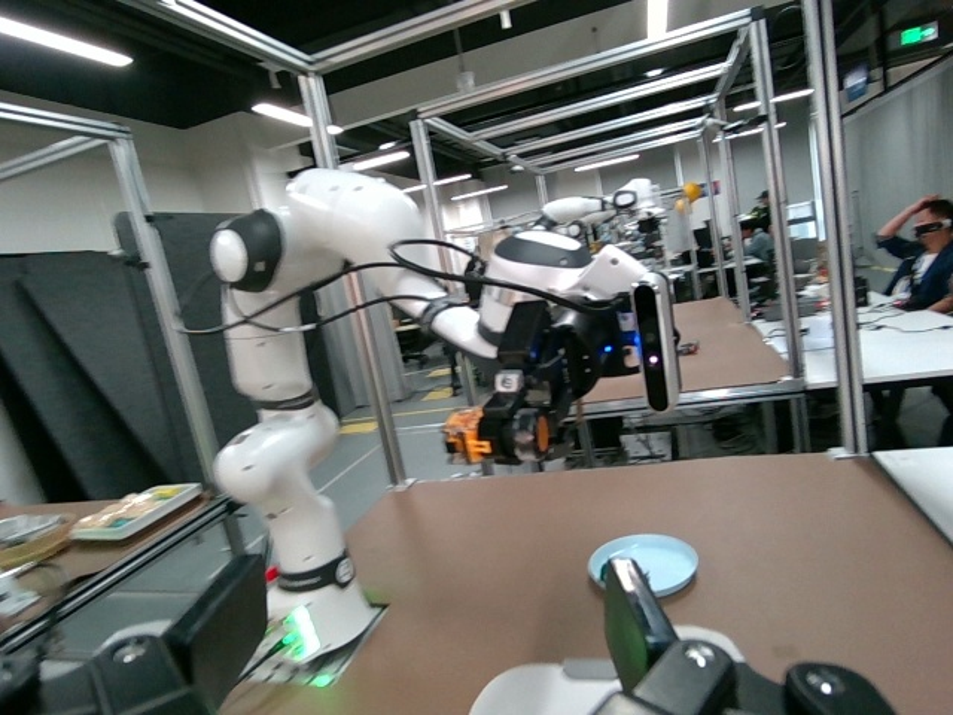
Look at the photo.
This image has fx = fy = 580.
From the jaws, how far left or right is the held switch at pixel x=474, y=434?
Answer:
9 millimetres to the right
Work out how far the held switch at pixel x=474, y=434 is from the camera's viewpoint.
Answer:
496 millimetres
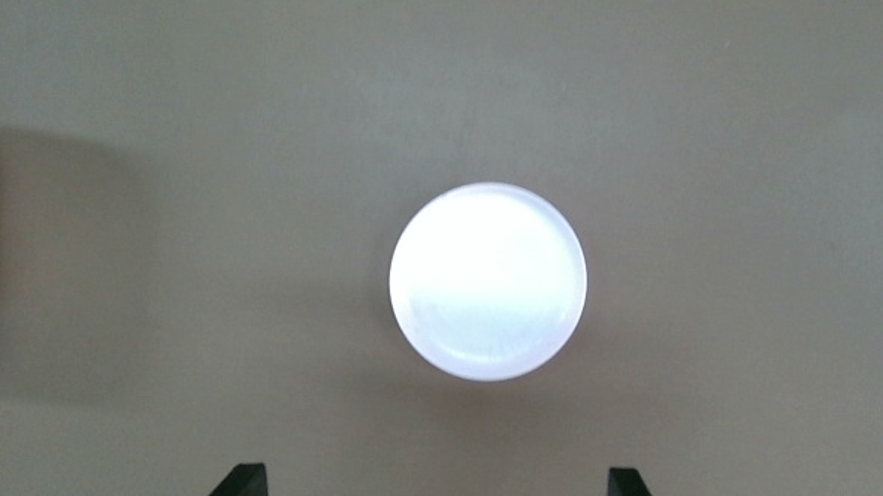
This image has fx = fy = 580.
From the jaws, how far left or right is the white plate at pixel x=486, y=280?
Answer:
19 millimetres to the right
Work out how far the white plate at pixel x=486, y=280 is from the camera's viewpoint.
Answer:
555 millimetres
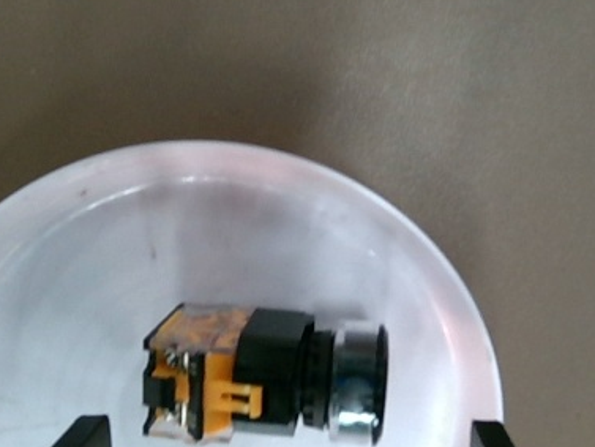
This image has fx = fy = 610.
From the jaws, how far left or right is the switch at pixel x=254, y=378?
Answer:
11 millimetres to the left
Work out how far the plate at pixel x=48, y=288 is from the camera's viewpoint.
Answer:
185 millimetres
